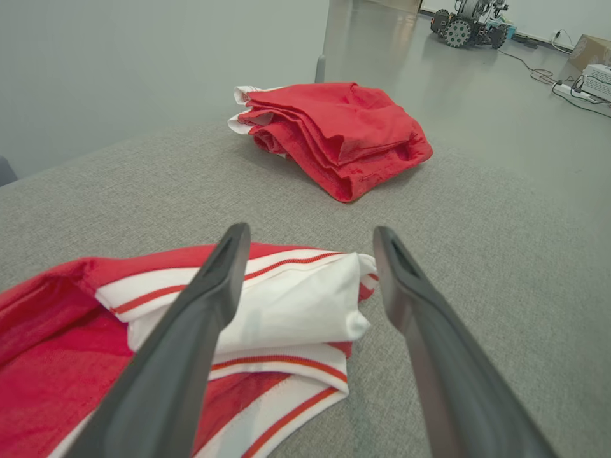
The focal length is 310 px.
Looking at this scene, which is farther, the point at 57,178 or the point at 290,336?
the point at 57,178

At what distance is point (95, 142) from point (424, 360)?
2.270ft

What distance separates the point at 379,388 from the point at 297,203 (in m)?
0.15

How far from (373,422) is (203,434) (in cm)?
7.7

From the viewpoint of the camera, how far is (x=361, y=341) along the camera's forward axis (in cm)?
17.6

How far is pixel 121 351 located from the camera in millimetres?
138

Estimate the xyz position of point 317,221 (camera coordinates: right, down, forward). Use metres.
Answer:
(0.010, -0.006, 0.241)

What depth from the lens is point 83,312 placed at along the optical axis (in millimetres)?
140

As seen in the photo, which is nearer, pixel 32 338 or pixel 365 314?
pixel 32 338

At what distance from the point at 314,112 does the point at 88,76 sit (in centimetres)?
48.4

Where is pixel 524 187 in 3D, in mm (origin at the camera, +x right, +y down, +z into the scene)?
(248, -47, 348)

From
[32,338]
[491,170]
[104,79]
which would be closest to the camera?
[32,338]

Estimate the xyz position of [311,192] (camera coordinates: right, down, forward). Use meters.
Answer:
(0.006, -0.032, 0.267)

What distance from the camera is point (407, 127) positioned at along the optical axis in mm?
288

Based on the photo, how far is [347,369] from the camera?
0.16 metres

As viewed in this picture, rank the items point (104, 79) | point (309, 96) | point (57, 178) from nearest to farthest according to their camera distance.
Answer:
point (57, 178), point (309, 96), point (104, 79)

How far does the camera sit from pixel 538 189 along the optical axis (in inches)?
13.76

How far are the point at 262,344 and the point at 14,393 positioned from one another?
9.9 centimetres

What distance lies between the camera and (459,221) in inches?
10.84

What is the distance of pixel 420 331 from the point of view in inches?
2.68

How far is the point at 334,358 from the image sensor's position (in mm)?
155

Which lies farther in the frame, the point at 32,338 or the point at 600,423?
the point at 600,423

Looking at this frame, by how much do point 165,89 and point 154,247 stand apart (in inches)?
22.65
